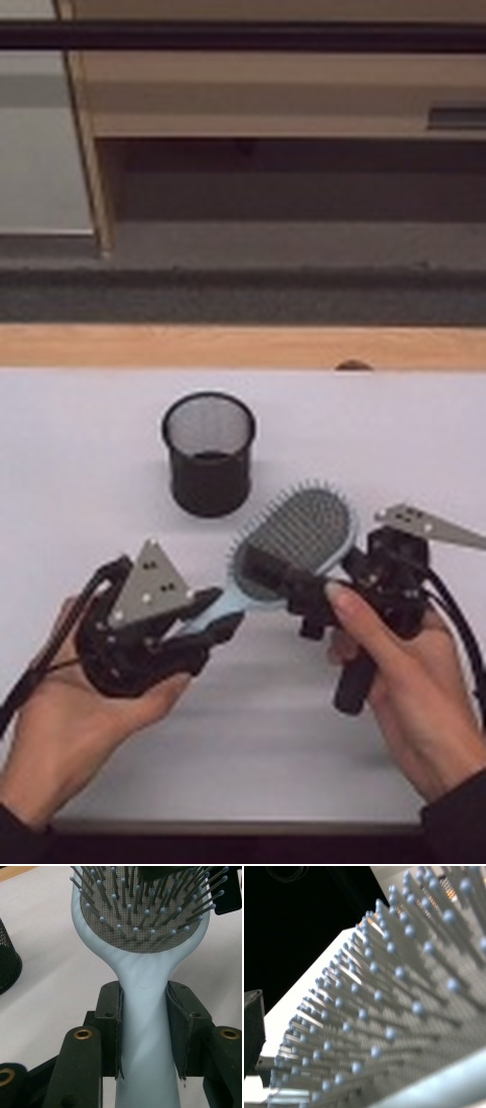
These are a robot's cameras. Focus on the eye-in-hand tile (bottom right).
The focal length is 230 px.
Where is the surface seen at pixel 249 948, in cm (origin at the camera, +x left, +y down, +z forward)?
(64.2, -21.3, 119.0)

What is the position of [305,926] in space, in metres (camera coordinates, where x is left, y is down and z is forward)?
(0.379, -0.386, 1.394)

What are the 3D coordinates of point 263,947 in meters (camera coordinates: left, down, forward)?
(0.585, -0.226, 1.240)

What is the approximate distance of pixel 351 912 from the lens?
1.583 meters

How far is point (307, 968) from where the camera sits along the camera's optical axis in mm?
1431

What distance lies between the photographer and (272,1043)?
37.8 cm

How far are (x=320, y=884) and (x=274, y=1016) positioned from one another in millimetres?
1213

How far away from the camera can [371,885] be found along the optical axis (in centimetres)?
151.3

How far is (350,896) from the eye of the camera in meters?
1.477

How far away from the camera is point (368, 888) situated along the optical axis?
1.504m

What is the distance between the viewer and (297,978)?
1394 mm

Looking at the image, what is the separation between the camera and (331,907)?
4.892 ft

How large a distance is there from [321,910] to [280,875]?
1.044ft

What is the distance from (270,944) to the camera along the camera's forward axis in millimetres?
1266
